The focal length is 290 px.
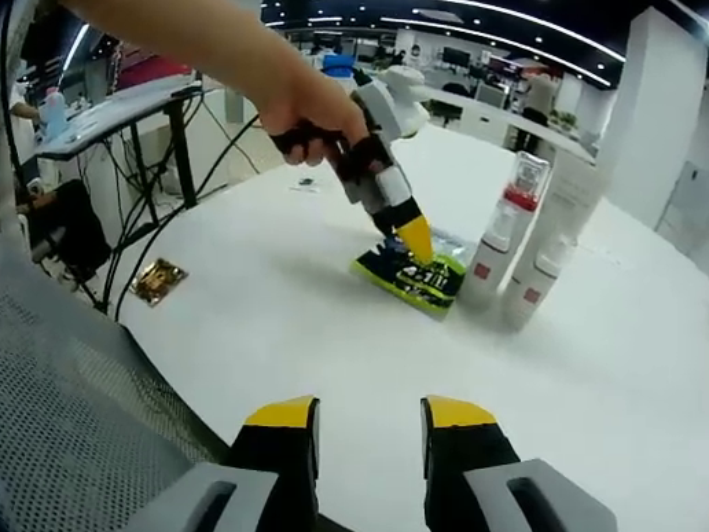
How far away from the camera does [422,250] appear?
305mm

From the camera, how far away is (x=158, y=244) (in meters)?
0.331

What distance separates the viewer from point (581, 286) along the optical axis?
0.346m

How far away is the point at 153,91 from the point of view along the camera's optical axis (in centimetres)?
34.2

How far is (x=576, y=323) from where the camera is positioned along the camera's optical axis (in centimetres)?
28.7

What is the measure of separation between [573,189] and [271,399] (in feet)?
1.057

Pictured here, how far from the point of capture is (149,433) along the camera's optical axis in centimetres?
15.4

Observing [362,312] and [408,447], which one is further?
[362,312]

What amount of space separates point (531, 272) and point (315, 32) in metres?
5.954

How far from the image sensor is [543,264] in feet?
0.747

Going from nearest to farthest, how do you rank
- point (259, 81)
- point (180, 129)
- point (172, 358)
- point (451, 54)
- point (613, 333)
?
1. point (259, 81)
2. point (172, 358)
3. point (613, 333)
4. point (180, 129)
5. point (451, 54)

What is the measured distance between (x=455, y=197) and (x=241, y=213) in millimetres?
373

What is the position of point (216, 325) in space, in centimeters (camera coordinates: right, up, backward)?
(-13.2, -5.5, -25.1)

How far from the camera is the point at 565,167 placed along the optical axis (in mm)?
207

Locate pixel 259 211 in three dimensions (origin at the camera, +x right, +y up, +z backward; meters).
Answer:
(-0.141, 0.081, -0.407)

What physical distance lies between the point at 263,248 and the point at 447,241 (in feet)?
0.797

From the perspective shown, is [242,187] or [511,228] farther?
[242,187]

